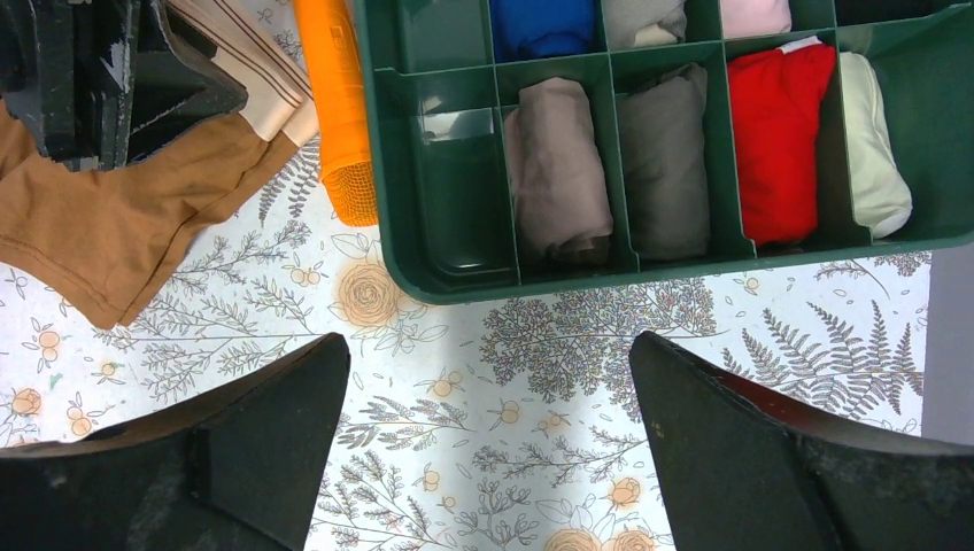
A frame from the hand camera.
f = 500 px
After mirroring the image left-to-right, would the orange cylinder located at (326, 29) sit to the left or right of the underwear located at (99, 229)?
left
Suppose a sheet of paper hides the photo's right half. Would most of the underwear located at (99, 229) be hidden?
no
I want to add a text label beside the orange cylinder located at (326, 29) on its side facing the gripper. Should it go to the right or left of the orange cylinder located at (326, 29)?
right
